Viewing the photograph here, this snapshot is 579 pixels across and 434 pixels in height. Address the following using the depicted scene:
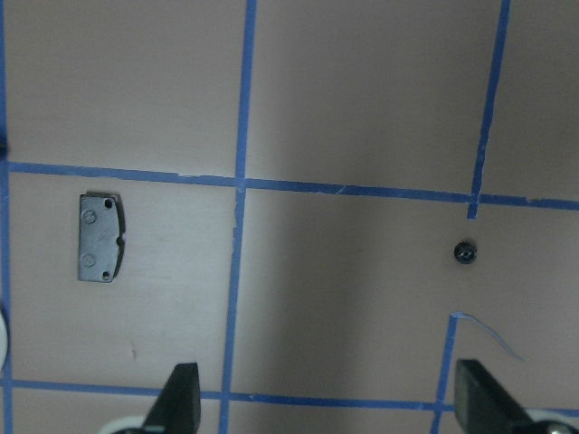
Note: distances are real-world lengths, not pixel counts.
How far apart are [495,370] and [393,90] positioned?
0.328m

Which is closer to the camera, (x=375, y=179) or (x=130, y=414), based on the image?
(x=375, y=179)

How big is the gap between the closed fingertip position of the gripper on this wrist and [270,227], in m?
0.284

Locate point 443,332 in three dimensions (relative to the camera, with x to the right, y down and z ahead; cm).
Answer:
(16.7, 12.5, 46.1)

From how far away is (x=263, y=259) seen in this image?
0.444 m

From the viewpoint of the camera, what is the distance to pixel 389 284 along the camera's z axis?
1.480 ft

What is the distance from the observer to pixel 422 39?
40.8cm

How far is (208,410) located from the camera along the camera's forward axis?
18.60 inches

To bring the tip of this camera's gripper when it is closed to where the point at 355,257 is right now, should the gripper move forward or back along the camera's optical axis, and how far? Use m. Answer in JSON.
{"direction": "forward", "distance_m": 0.285}

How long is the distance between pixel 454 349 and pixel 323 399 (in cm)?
15.6

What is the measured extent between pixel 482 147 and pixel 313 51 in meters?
0.197

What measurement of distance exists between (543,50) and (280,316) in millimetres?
379

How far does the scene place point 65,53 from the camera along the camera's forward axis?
405mm

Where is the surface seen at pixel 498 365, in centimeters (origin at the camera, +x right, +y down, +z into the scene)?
(23.2, 16.5, 47.0)

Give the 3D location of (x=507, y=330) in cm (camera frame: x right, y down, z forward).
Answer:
(23.7, 12.4, 46.3)

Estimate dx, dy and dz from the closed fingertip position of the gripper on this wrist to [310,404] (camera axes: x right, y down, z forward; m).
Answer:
(0.009, 0.153, 0.314)

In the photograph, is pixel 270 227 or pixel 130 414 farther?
pixel 130 414

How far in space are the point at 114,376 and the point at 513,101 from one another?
51.2cm

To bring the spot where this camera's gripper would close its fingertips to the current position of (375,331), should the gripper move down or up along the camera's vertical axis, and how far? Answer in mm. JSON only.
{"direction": "down", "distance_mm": 66}

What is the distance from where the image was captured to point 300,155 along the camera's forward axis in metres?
0.426

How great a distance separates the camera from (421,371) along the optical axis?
0.469m

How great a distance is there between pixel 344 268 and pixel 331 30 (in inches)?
9.42

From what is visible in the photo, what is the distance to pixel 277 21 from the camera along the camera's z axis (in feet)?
1.322

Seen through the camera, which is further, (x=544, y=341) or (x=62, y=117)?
(x=544, y=341)

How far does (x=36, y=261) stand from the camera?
440 millimetres
